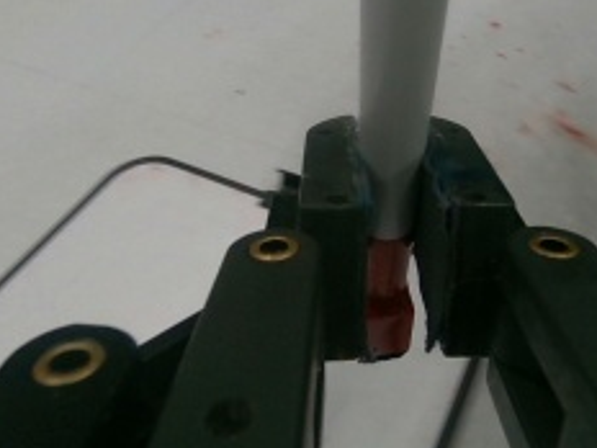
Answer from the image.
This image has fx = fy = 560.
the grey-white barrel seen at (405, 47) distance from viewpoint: 8.4 cm
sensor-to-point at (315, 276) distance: 7.3 cm
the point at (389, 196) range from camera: 10.4 cm
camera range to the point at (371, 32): 8.5 cm
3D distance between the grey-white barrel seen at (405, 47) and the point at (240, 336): 5.0 cm
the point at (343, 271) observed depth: 8.6 cm
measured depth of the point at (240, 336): 6.4 cm
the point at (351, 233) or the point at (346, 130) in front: the point at (351, 233)
